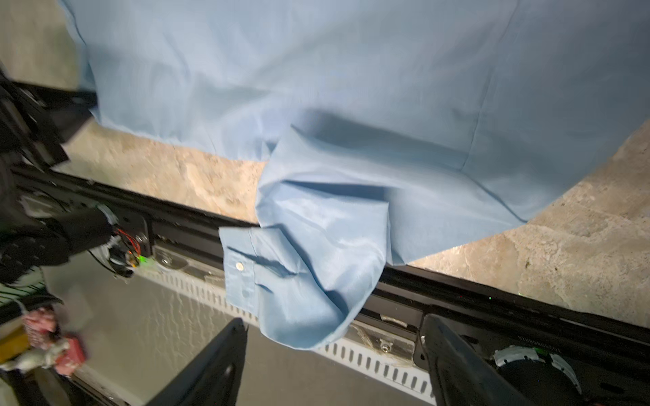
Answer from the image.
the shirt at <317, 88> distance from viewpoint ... 0.226 m
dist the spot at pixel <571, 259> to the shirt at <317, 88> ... 0.267 m
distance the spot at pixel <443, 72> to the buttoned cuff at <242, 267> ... 0.299 m
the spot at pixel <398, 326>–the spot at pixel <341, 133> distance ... 0.210 m
